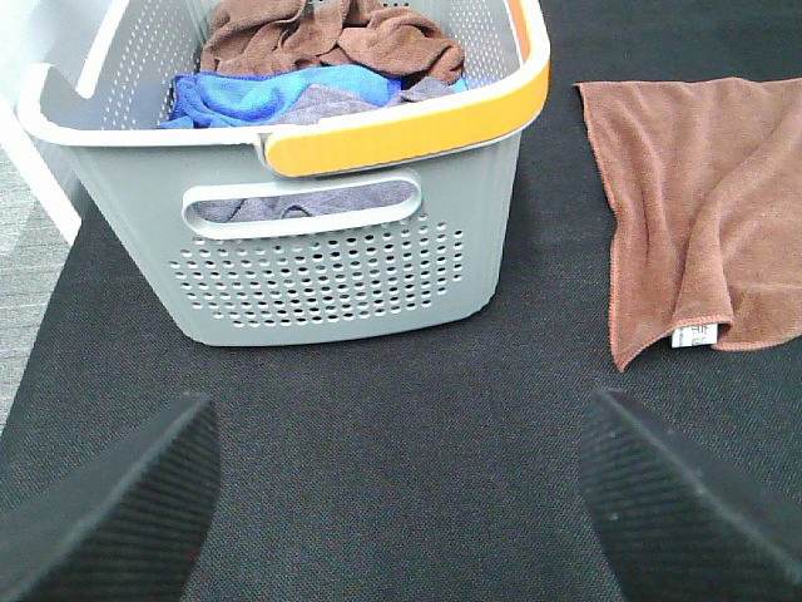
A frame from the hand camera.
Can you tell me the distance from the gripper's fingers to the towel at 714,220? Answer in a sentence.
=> The straight-line distance between the gripper tips and the towel at 714,220 is 41.1 cm.
